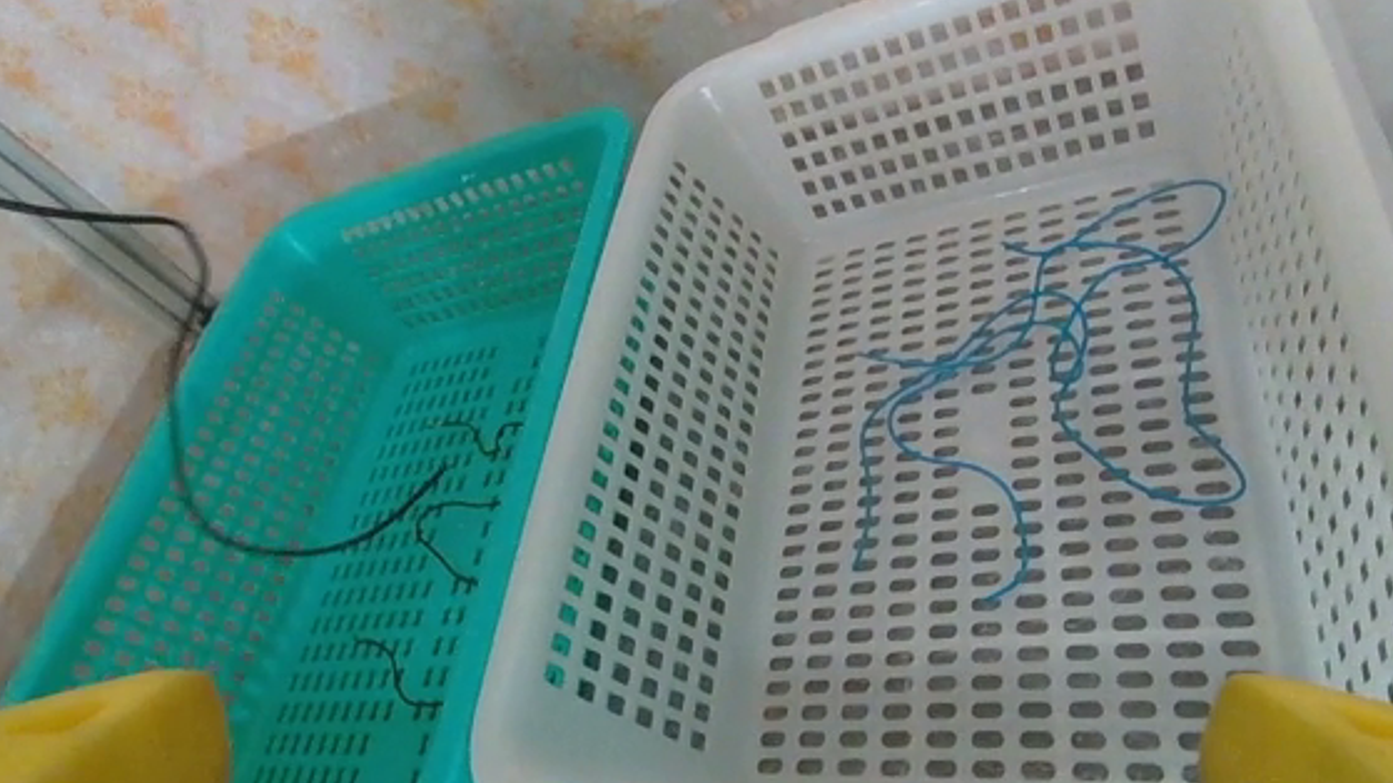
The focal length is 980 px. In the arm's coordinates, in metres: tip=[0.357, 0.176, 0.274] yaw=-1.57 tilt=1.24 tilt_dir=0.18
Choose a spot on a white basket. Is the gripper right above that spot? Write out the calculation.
White basket: pixel (721, 704)
Spot straight below the gripper: below the picture
Error right in the picture ~ -0.119 m
Error up in the picture ~ 0.113 m
Picture right, in the arm's axes = (cos(yaw), sin(yaw)) = (cos(-1.57), sin(-1.57)) = (0.001, -1.000)
Picture up, in the arm's axes = (-sin(yaw), cos(yaw)) = (1.000, 0.001)
Move = error right * picture right + error up * picture up = -0.119 * (0.001, -1.000) + 0.113 * (1.000, 0.001) = (0.113, 0.119) m
Target = tip + move = (0.357, 0.176) + (0.113, 0.119) = (0.470, 0.295) m
Length of the move = sqrt(0.113**2 + 0.119**2) = 0.164 m
Lined up (within 0.02 m)? 0.164 >= 0.02, so no
